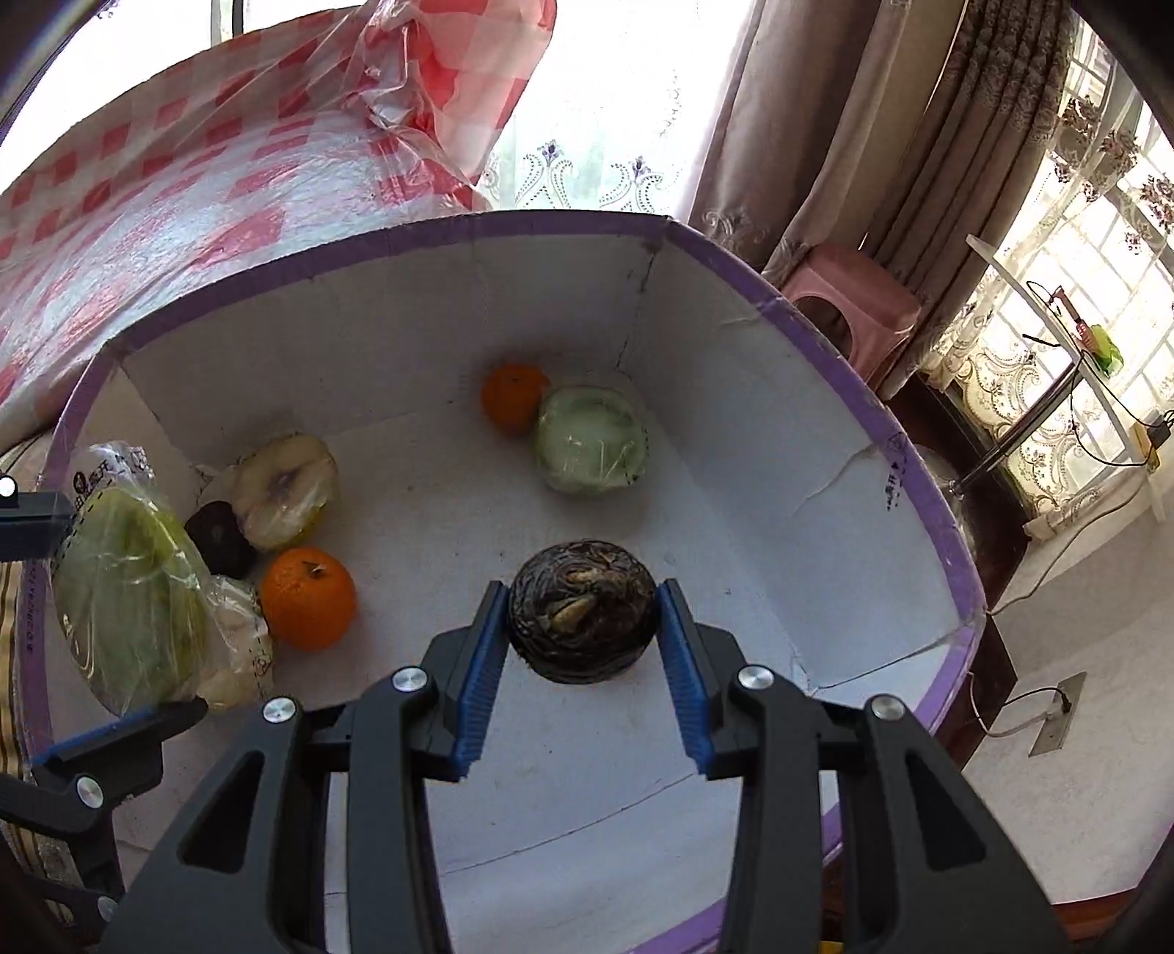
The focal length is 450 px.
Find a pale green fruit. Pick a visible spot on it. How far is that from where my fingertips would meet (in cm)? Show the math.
Where the fingertips would meet: at (588, 607), depth ≈ 12.9 cm
Pale green fruit: at (591, 441), depth ≈ 22.0 cm
Forward = object depth − fingertip depth = 22.0 − 12.9 = 9.1 cm
Right of the fingertips ≈ 0.2 cm
Down from the fingertips ≈ -5.7 cm
Distance = √(forward² + right² + down²) = √(9.1² + 0.2² + (-5.7)²) = 10.7 cm
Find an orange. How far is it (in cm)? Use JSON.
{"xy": [309, 599], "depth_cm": 15.2}
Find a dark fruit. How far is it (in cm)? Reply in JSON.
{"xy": [584, 610], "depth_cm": 10.4}
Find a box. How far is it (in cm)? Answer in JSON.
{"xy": [822, 338], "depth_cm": 16.8}
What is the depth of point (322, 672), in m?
0.168
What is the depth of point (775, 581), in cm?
21.8
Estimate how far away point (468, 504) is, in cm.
22.8
